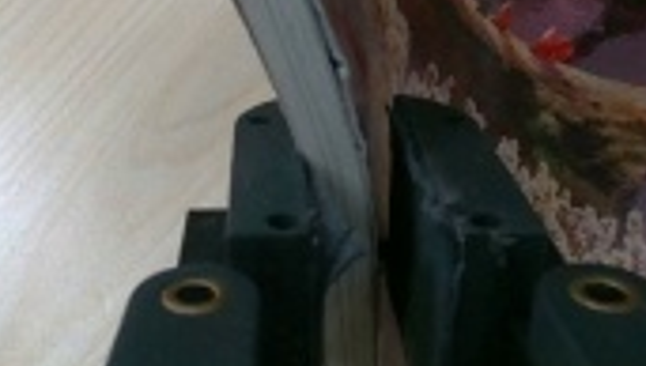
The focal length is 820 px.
If I'm looking through this camera, how far away is the spot at <587, 156>? Roughly is fine. Don't use digits.
Answer: Sixteen centimetres
What depth would a depth sensor at the camera report for the spot at <32, 277>? Roughly is fine. Don't use digits.
Answer: Twenty-one centimetres
How far apart, point to point, are the spot at <591, 216> and the spot at <579, 179>? Roughly is fine. Don't use digits.
Answer: One centimetre
Looking at this photo, what's the depth of the spot at <232, 24>? Roughly is fine. Don't use digits.
Answer: Twenty-four centimetres
